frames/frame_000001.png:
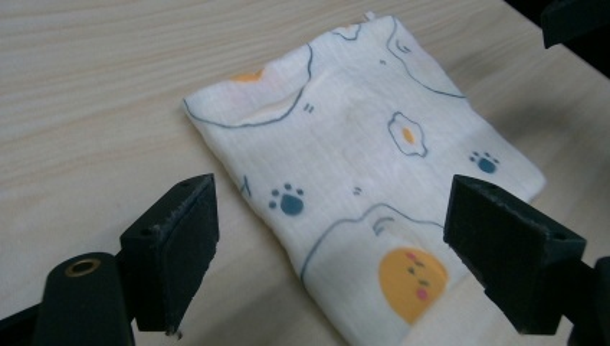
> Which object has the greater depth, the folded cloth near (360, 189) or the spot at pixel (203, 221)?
The folded cloth near (360, 189).
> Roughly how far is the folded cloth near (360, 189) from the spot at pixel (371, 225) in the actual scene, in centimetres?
1.8 cm.
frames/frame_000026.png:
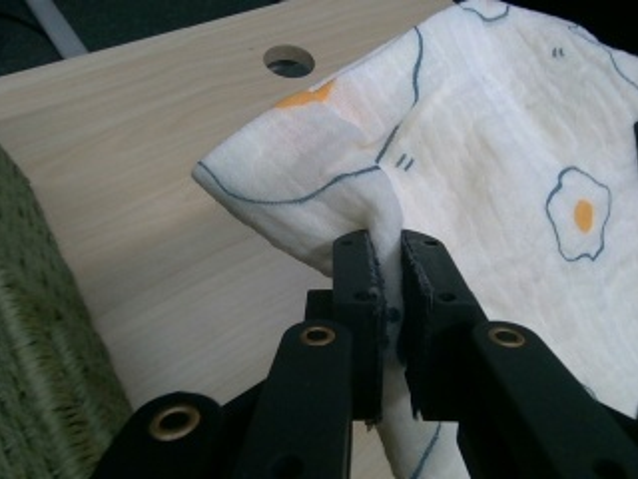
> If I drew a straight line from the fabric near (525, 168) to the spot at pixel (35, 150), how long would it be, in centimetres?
34.3 cm.
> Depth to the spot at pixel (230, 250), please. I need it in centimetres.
30.7 cm.
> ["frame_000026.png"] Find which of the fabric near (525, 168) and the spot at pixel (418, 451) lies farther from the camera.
The fabric near (525, 168).
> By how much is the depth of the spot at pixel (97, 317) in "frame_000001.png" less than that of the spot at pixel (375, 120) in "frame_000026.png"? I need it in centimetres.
5.6 cm.
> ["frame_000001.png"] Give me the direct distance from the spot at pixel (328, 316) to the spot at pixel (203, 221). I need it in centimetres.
6.7 cm.
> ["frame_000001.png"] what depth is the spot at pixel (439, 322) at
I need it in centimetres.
13.4 cm.
